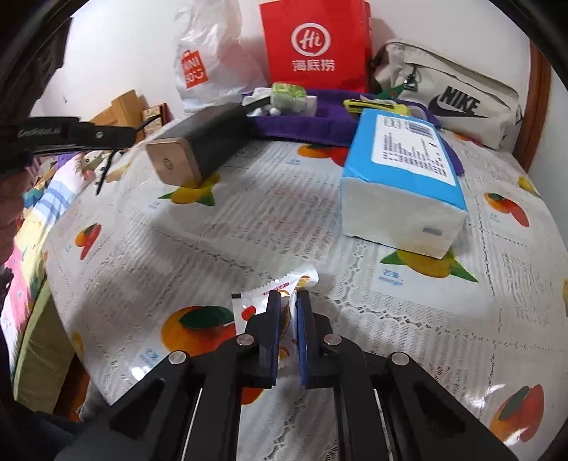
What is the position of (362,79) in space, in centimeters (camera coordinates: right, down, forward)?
(15.6, -34.1, 35.0)

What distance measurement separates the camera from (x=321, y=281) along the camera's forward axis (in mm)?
142

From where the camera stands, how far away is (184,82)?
410 mm

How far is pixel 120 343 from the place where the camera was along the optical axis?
0.116 m

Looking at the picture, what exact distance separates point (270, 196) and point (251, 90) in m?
0.404

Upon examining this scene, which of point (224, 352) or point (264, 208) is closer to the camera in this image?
point (224, 352)

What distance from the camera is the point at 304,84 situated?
0.405 metres

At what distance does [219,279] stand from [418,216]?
14.4 centimetres

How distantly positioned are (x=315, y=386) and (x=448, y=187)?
0.139 metres

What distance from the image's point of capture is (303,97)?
0.276 meters

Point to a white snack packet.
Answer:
(280, 287)

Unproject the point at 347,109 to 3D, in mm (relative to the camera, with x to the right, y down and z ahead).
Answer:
(85, -192, 268)

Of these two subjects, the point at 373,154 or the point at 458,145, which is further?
the point at 458,145

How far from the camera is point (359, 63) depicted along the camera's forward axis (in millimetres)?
321

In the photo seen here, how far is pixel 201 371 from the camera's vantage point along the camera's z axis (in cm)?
6.4

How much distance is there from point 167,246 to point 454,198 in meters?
0.227

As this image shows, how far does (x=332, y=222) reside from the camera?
17.7 centimetres

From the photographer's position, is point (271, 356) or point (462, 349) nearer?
point (271, 356)
